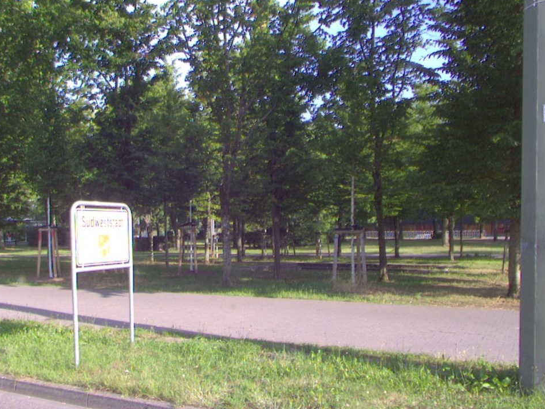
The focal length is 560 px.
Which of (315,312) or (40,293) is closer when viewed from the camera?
(315,312)

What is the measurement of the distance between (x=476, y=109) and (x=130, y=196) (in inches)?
320

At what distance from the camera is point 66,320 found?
855 cm

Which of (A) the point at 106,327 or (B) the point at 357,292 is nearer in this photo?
(A) the point at 106,327

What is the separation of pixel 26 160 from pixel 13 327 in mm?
11790

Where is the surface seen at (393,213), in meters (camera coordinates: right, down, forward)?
(5.32, 0.41, 26.22)

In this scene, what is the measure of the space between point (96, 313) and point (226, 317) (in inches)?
92.8

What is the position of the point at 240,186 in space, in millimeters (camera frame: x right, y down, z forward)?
(-783, -408, 13385)

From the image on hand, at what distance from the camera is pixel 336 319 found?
8.52 meters

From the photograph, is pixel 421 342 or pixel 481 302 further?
pixel 481 302

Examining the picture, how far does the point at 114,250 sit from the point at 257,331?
2368 mm

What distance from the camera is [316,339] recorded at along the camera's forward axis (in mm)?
7144

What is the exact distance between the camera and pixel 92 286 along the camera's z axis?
13.6 meters

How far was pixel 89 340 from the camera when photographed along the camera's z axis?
6915 millimetres

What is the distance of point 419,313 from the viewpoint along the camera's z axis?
903 cm

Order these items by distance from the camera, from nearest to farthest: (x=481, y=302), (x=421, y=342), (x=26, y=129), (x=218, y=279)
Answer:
1. (x=421, y=342)
2. (x=481, y=302)
3. (x=218, y=279)
4. (x=26, y=129)

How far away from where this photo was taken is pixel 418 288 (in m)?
13.0

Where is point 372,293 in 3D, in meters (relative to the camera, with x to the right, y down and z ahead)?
(1.96, 1.71, 11.52)

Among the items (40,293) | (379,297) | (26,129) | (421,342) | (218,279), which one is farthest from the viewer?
(26,129)

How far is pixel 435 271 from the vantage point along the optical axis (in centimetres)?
1950

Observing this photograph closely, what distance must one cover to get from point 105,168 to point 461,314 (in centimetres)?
860

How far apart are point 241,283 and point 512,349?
8.18 metres

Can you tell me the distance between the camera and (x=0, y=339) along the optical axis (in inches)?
275
